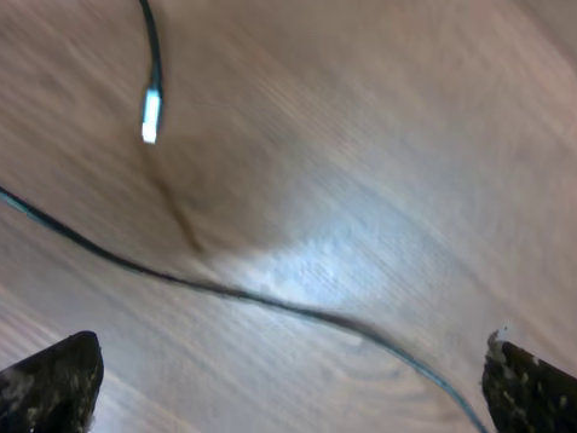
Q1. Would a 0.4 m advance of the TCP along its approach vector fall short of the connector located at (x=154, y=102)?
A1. no

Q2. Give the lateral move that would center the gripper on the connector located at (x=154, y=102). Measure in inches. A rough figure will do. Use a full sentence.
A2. The lateral offset of the connector located at (x=154, y=102) from the gripper fingertips is 4 in to the left.

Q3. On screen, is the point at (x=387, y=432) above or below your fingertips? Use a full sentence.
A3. The point at (x=387, y=432) appears below the fingertips in the photo.

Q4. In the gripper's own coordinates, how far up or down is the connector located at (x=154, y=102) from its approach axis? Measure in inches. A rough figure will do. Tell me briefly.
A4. You'd move 1 in up.

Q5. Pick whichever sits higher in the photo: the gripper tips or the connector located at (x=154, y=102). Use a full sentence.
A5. In the photo, the connector located at (x=154, y=102) appears higher than the gripper tips.

